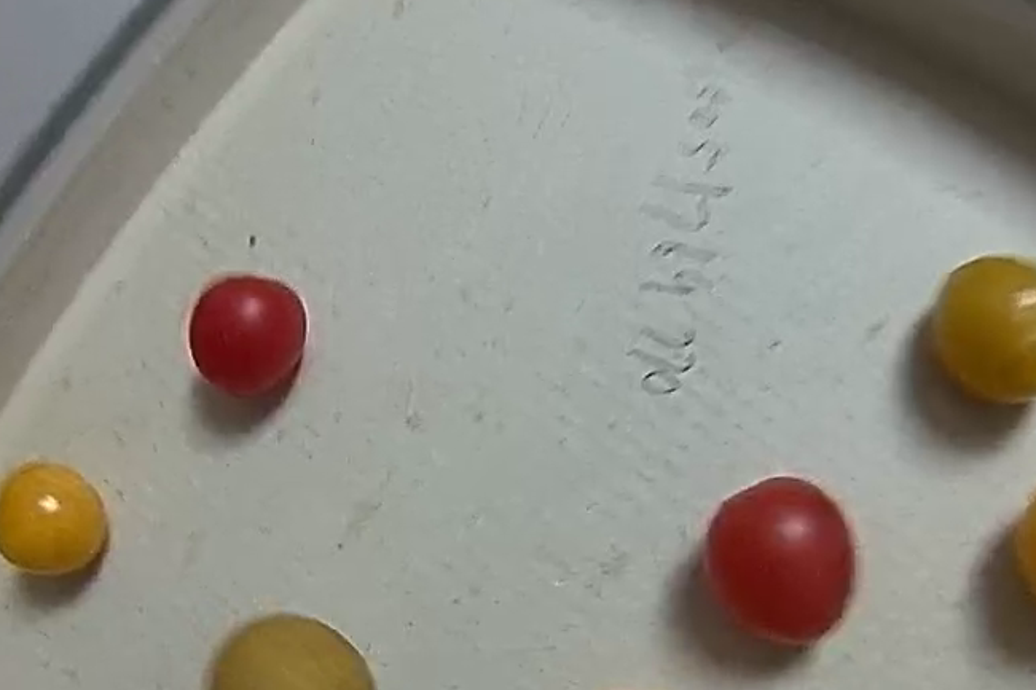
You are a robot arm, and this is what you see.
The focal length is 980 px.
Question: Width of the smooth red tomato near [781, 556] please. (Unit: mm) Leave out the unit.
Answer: 21

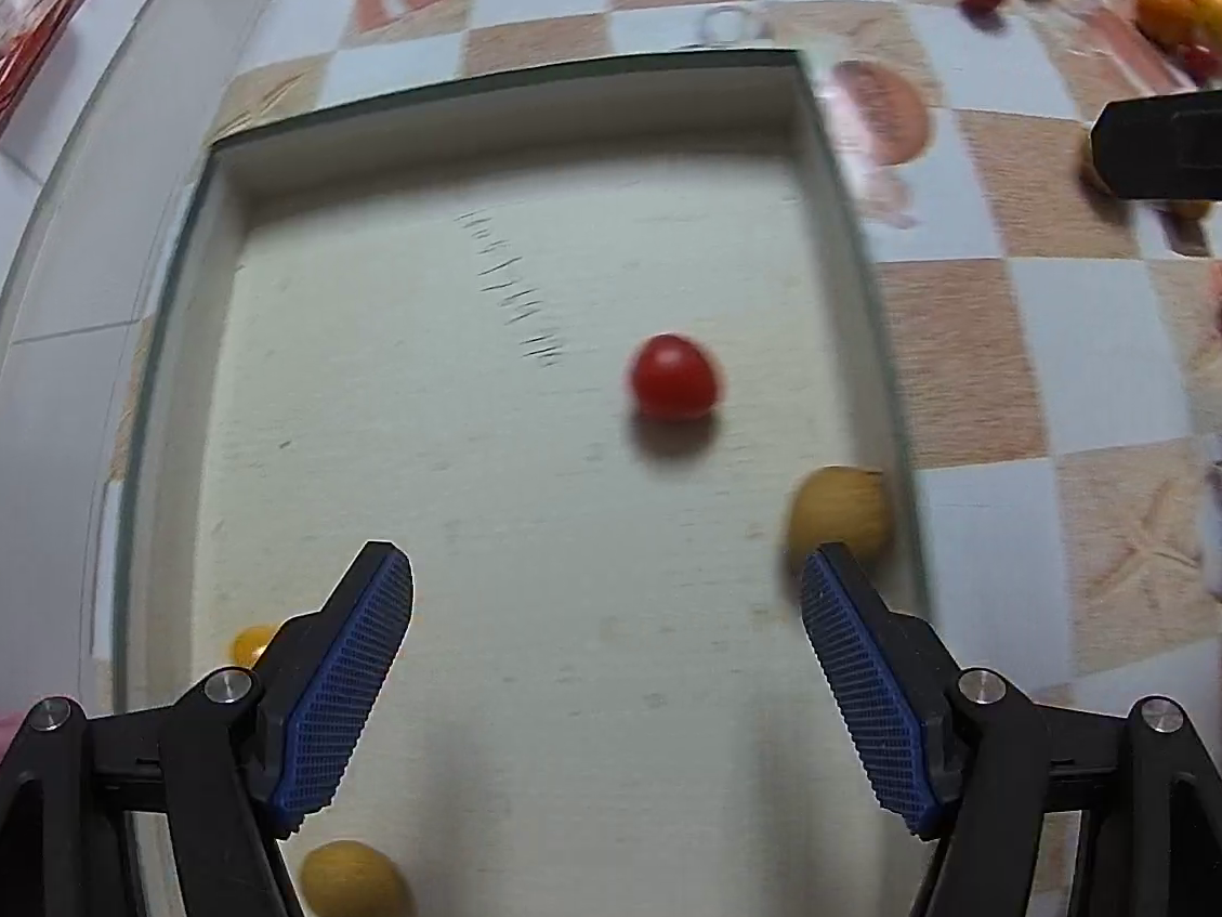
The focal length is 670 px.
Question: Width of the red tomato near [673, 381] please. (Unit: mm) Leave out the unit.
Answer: 22

